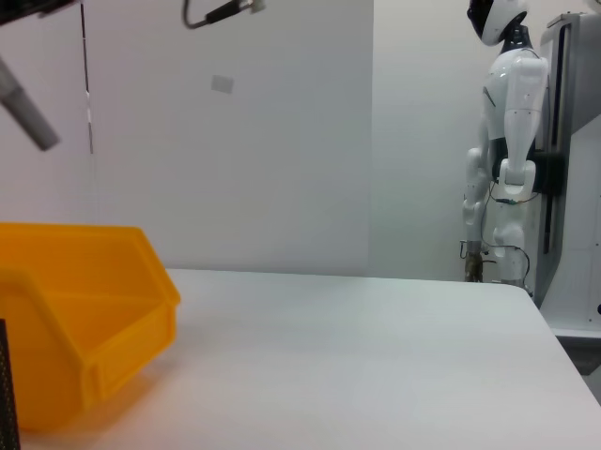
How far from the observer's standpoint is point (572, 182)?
1.776m

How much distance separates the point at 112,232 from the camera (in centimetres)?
47.2

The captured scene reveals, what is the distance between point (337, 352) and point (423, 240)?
6.471 ft

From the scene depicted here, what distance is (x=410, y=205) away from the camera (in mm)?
2408

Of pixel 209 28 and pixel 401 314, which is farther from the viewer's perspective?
pixel 209 28

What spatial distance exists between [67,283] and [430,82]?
2072 millimetres

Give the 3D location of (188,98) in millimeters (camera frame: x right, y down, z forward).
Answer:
(-143, -174, 777)

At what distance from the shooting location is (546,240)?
6.116 feet

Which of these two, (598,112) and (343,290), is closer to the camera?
(343,290)

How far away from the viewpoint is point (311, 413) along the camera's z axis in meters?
0.408

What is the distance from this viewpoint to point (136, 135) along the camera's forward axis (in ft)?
2.610

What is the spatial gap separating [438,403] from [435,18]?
6.992 ft

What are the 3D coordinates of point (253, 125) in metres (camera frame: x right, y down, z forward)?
(-0.055, -0.138, 0.769)

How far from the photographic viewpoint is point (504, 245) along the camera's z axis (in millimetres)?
1732

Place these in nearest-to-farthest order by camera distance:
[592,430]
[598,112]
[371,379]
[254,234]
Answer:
[592,430]
[371,379]
[254,234]
[598,112]

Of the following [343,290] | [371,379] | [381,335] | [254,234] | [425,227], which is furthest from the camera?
[425,227]

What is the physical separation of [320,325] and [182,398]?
188 millimetres

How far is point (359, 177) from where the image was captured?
2.493 feet

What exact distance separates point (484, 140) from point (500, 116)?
0.210m

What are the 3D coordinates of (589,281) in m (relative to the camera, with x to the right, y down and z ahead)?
(0.928, 0.172, 1.819)

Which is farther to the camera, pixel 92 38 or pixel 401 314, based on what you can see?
pixel 92 38

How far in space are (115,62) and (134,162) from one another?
137 mm

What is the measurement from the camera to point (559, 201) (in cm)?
180.8
